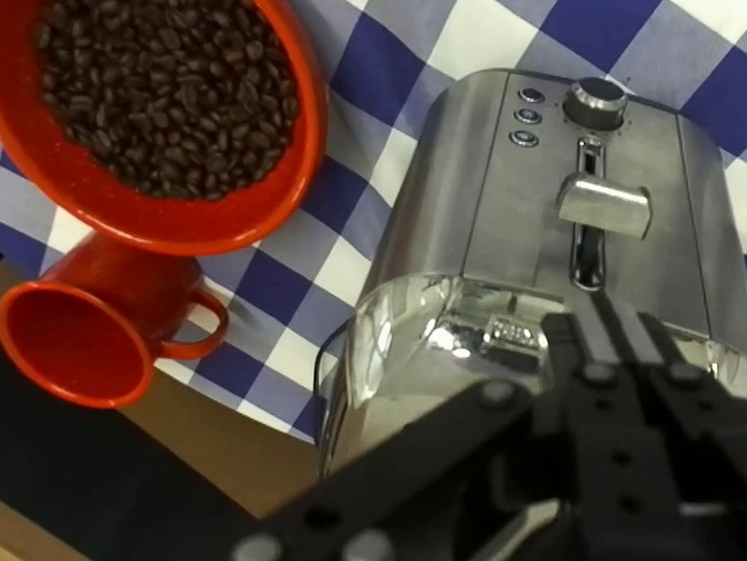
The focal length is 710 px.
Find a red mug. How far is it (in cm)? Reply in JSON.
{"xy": [71, 345], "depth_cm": 43.6}
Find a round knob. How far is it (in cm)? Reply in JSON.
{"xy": [594, 103], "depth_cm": 30.2}
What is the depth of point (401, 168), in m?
0.395
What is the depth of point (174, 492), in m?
0.816
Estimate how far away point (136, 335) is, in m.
0.389
